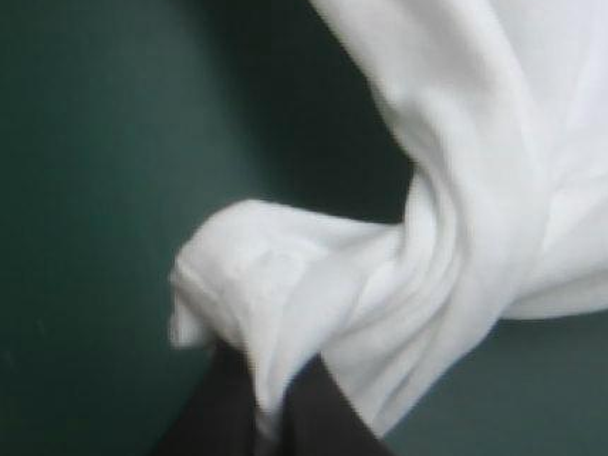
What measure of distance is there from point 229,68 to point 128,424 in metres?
0.130

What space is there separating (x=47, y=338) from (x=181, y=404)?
0.048 m

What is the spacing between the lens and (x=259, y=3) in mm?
269

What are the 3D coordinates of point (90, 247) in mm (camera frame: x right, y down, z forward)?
(-72, 7, 233)

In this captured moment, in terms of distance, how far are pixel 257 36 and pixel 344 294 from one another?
175 millimetres

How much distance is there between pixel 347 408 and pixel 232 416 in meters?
0.015

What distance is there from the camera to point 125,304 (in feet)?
0.751

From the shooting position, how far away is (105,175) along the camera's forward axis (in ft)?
0.792

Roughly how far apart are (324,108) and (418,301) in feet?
0.491

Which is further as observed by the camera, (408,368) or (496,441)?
(496,441)

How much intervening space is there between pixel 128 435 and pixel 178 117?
11.0cm

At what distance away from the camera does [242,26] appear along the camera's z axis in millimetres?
265

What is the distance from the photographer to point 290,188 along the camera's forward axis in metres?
0.248

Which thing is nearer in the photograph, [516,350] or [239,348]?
[239,348]

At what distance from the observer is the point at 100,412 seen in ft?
0.716

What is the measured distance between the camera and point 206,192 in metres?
0.244

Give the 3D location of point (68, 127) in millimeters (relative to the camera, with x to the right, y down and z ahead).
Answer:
(-84, -36, 245)

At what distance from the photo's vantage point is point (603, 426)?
0.236 m

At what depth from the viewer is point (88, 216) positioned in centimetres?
23.6

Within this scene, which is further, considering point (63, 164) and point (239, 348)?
point (63, 164)

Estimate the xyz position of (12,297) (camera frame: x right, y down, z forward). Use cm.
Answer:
(-9.5, 2.3, 22.5)
